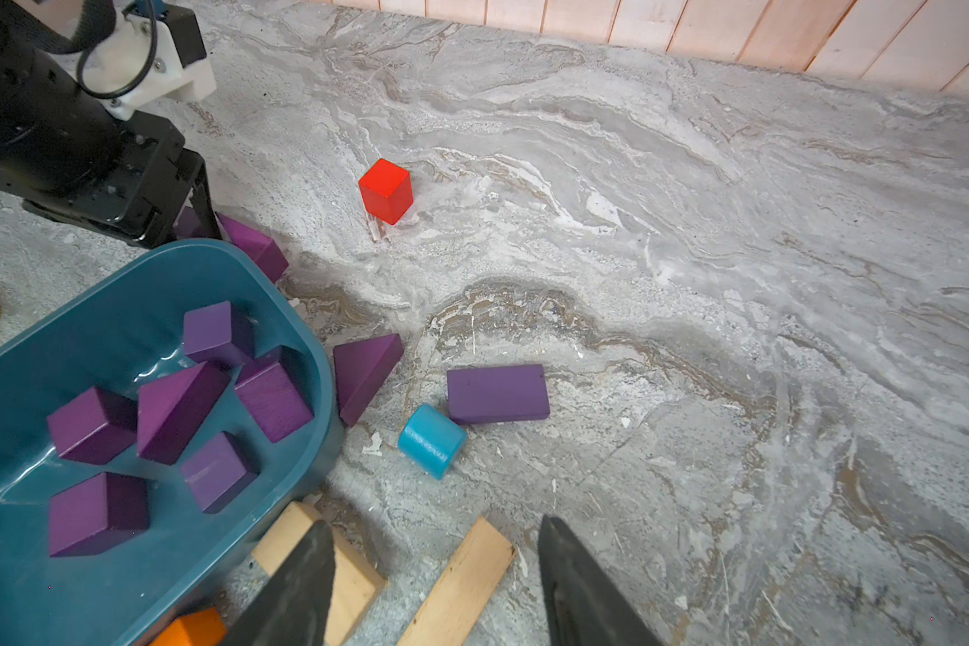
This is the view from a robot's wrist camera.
> Would the test x > width / 2 evaluate to true for the purple cube at (97, 512)?
no
> Towing the purple cube at (97, 512) and the red cube at (385, 182) away from the lens together, is the red cube at (385, 182) the trailing one?
no
> Would denying that the purple brick at (505, 392) is to the right of the purple cube at (97, 512) be a mistake?
yes
> If I push the teal storage bin at (18, 608) from its right side, will it move away from the centre or toward the centre of the photo?
away from the centre
